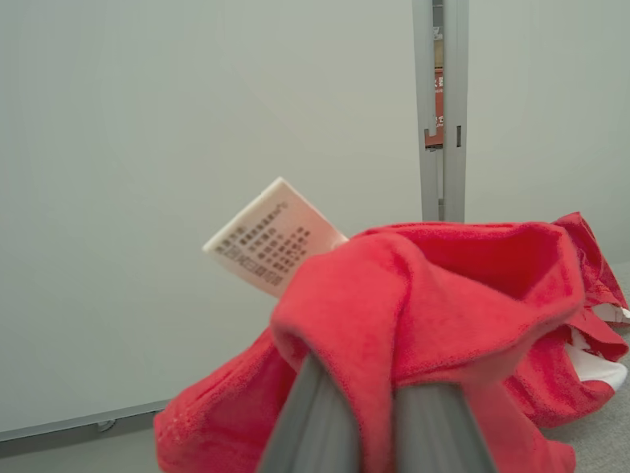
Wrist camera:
The white printed tag seen at x=272, y=236 has a depth from the camera of 10.9 centimetres.
The depth at the spot at x=14, y=41 is 51.6 centimetres.
The photo places the spot at x=92, y=127 at a depth of 57.2 centimetres.
The distance between the lens and the spot at x=55, y=256 is 64.1 centimetres.
